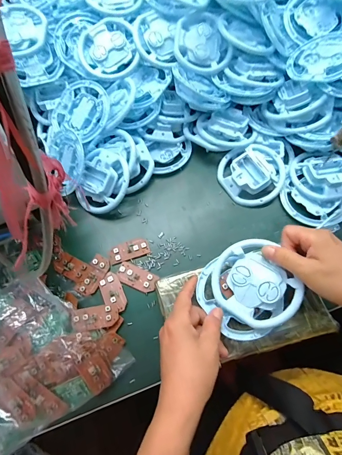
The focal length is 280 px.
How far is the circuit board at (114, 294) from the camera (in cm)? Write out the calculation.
Edges: (107, 273), (121, 312)
True size: about 5.9 cm
Size in the image = sqrt((121 - 107)^2 + (312 - 273)^2) = 41 px
Distance from the camera = focal length * true size / size in the image = 280 * 5.9 / 41 = 40.3 cm
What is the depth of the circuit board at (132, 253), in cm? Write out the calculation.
Edges: (109, 256), (148, 244)
True size: about 6.2 cm
Size in the image = sqrt((148 - 109)^2 + (256 - 244)^2) = 41 px
Distance from the camera = focal length * true size / size in the image = 280 * 6.2 / 41 = 42.3 cm
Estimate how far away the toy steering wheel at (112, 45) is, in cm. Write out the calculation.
Edges: (108, 17), (108, 80)
True size: about 10.6 cm
Size in the image = 80 - 17 = 63 px
Distance from the camera = focal length * true size / size in the image = 280 * 10.6 / 63 = 47.1 cm
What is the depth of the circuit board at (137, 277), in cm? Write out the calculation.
Edges: (118, 269), (155, 287)
True size: about 6.0 cm
Size in the image = sqrt((155 - 118)^2 + (287 - 269)^2) = 41 px
Distance from the camera = focal length * true size / size in the image = 280 * 6.0 / 41 = 41.0 cm
